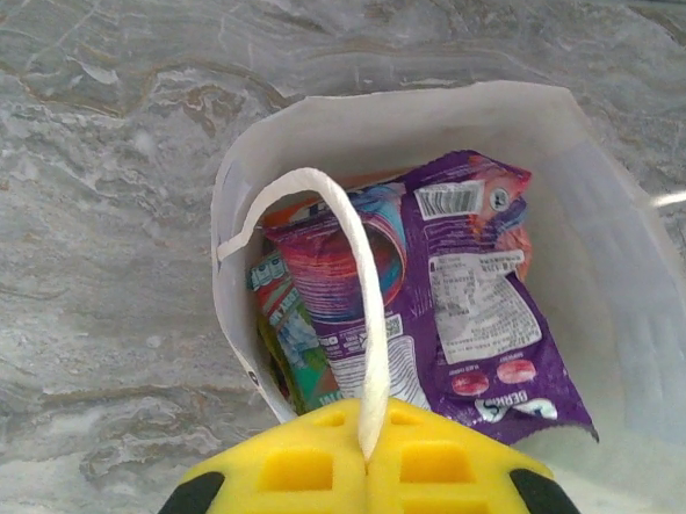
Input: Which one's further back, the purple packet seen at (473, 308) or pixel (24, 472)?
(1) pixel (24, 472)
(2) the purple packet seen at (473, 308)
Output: 1
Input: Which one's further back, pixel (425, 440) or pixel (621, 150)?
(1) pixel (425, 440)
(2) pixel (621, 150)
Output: 2
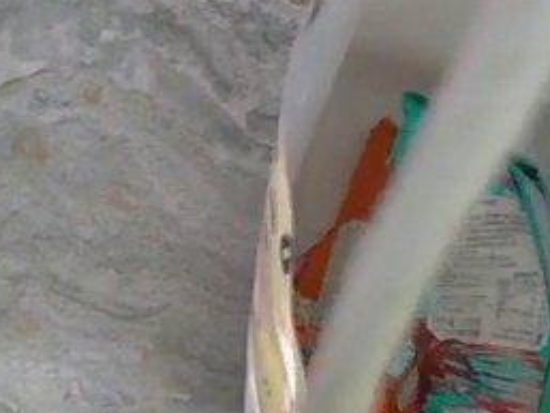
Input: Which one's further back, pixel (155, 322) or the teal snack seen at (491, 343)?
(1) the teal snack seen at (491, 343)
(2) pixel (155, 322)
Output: 2
